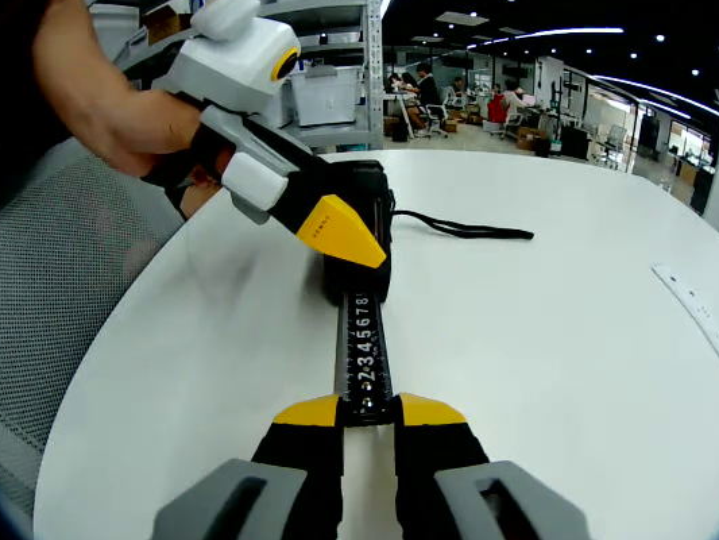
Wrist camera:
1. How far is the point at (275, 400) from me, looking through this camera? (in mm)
140 millimeters.
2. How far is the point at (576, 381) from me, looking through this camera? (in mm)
127 millimeters.
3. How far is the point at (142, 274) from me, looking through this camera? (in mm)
243 millimeters.
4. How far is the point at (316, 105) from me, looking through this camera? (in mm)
1048 millimeters.
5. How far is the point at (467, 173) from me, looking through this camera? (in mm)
426 millimeters.
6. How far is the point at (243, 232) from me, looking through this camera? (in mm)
295 millimeters.
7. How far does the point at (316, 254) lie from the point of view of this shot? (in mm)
253 millimeters.
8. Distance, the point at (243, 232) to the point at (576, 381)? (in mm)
327 millimeters.
